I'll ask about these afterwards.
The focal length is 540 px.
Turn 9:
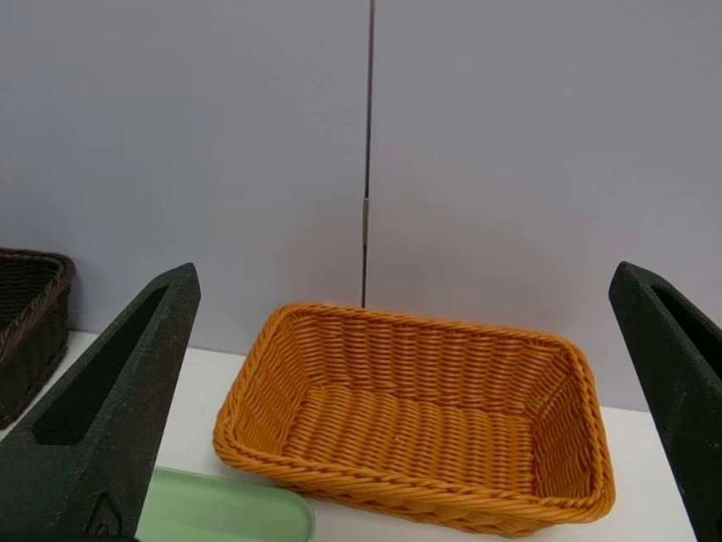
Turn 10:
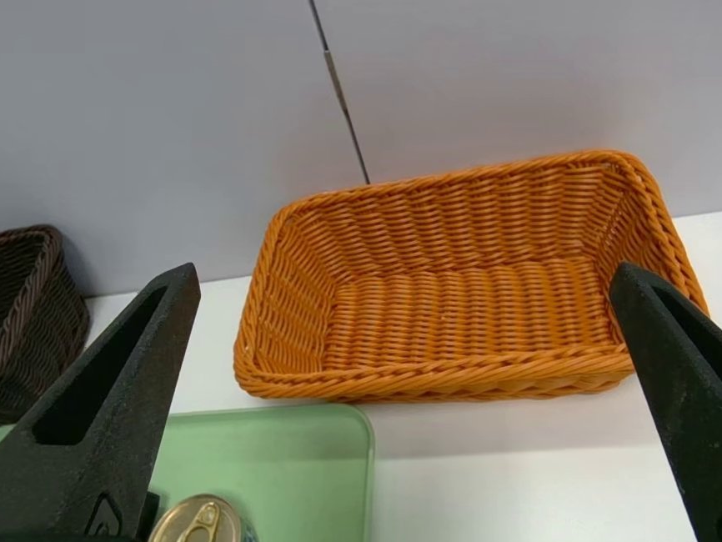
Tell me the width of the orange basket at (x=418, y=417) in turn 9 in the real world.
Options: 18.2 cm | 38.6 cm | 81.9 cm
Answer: 18.2 cm
